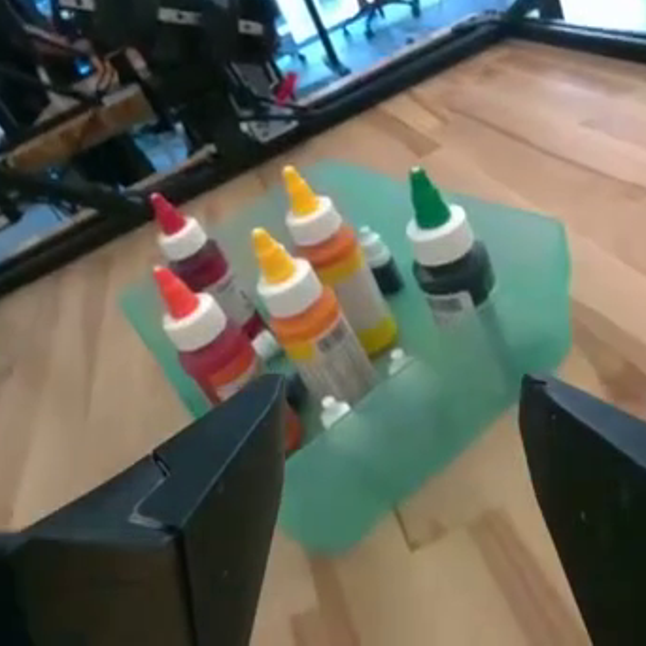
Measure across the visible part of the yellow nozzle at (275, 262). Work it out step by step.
True span ≈ 2.3 cm
Edge pixels: (266, 231), (281, 280)
Apparent span = sqrt((281 - 266)^2 + (280 - 231)^2) = 51 px
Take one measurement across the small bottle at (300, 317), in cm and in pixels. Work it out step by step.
True span ≈ 3.1 cm
Edge pixels: (275, 331), (335, 299)
Apparent span = sqrt((335 - 275)^2 + (331 - 299)^2) = 68 px
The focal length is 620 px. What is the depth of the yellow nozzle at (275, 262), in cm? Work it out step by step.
Distance = focal length * true span / apparent span = 620 * 2.3 / 51 = 28.0 cm
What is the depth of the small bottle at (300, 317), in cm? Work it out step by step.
Distance = focal length * true span / apparent span = 620 * 3.1 / 68 = 28.3 cm
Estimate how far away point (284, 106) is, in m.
0.73
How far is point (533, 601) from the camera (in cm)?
22.2
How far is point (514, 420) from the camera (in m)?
0.29
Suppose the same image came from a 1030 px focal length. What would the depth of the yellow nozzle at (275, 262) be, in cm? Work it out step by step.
Distance = focal length * true span / apparent span = 1030 * 2.3 / 51 = 46.5 cm
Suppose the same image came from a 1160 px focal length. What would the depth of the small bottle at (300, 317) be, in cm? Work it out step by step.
Distance = focal length * true span / apparent span = 1160 * 3.1 / 68 = 52.9 cm
